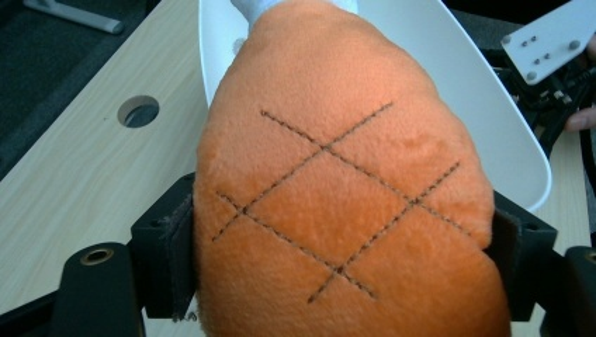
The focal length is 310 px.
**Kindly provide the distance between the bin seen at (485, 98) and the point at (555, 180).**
roughly 8.2 inches

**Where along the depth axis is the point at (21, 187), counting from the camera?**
Approximately 12.5 inches.

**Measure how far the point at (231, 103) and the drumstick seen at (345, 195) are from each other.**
Best guess: 1.3 inches.

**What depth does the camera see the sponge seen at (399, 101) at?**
I can't spot any sponge.

